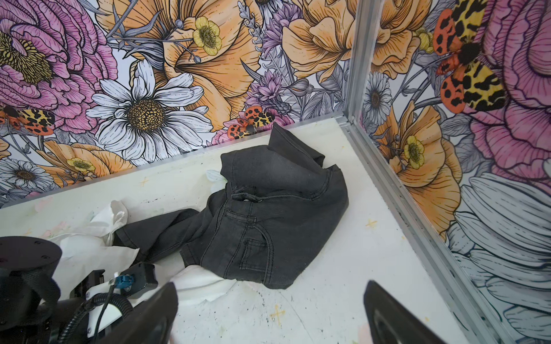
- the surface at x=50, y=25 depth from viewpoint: 0.362 meters
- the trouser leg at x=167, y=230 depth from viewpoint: 0.415 meters
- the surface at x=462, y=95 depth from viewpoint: 0.278 meters
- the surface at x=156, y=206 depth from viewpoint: 0.495 meters
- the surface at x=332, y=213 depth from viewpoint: 0.315 meters
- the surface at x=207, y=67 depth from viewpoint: 0.455 meters
